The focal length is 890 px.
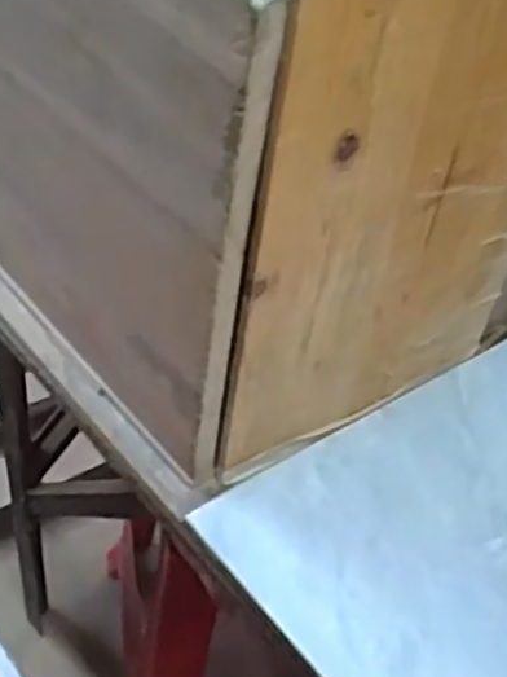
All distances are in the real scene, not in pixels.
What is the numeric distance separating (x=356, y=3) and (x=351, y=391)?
1.055ft

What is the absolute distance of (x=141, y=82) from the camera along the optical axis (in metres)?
0.535

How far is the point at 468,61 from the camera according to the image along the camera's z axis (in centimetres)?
55.5

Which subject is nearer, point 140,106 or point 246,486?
point 140,106

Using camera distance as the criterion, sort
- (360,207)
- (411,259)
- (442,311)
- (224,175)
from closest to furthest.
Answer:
(224,175)
(360,207)
(411,259)
(442,311)

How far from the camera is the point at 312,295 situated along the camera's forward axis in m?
0.605

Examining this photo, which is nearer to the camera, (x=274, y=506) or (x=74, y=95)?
(x=74, y=95)

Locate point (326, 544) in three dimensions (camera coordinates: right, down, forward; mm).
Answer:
(53, 150, 643)

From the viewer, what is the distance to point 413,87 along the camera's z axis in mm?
537

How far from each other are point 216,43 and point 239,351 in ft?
0.660

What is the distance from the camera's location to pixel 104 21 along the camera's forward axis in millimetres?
544

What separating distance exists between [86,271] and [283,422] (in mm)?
192

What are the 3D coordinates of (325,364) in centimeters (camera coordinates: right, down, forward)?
(5.3, 2.0, 66.2)

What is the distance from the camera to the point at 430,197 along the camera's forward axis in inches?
24.41

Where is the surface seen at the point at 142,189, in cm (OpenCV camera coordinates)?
(-7.1, -9.4, 57.5)

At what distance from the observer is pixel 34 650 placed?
49.91 inches

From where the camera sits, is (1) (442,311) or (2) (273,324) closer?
(2) (273,324)

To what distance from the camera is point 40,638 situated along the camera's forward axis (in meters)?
1.277

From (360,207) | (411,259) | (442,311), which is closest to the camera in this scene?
(360,207)

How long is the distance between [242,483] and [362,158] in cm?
26.9

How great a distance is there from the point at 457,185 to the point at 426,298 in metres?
0.100

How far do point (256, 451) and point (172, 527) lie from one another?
88mm

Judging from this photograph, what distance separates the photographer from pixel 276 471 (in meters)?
0.692
